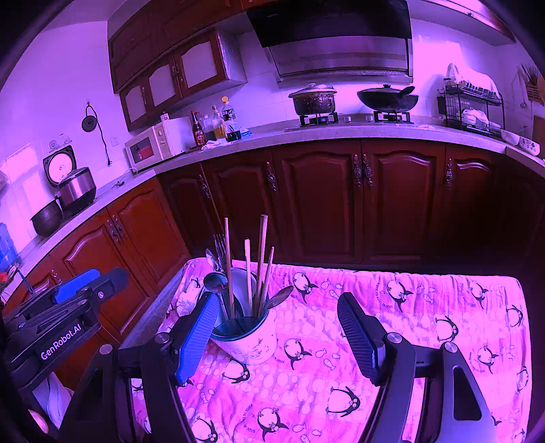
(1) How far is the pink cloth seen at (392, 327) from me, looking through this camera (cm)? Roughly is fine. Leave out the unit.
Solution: 32
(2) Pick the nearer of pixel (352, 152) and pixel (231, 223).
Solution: pixel (352, 152)
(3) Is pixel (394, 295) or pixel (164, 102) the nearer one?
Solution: pixel (394, 295)
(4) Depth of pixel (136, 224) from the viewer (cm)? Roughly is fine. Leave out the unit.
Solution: 104
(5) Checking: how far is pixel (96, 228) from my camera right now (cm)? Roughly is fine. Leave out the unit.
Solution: 79
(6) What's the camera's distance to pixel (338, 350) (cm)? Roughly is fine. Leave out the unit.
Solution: 32
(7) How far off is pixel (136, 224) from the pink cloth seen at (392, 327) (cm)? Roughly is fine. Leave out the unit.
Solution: 128
